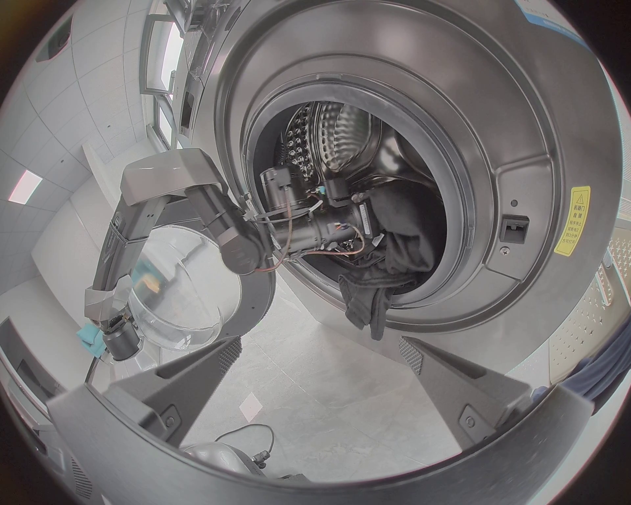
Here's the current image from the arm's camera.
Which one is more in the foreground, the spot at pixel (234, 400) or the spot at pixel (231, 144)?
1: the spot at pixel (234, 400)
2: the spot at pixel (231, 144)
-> 2: the spot at pixel (231, 144)
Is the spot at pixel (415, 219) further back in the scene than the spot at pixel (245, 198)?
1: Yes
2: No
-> 2: No
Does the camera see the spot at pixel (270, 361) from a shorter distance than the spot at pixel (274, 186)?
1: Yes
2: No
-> 2: No
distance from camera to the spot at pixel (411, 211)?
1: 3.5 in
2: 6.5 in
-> 2: 6.5 in
